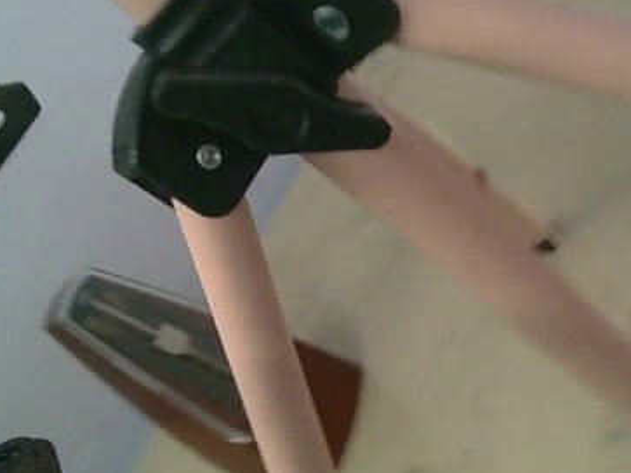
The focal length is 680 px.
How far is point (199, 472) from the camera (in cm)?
57.8
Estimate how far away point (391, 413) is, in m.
0.443
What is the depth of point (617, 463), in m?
0.310
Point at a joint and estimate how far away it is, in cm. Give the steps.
Position in the image: (278, 11)
Opposite edges: (115, 121), (392, 0)
Apparent size = sqrt((392 - 115)^2 + (121 - 0)^2) = 302 px
Real size: about 5.8 cm
Distance from the camera = focal length * real size / apparent size = 680 * 5.8 / 302 = 13.1 cm
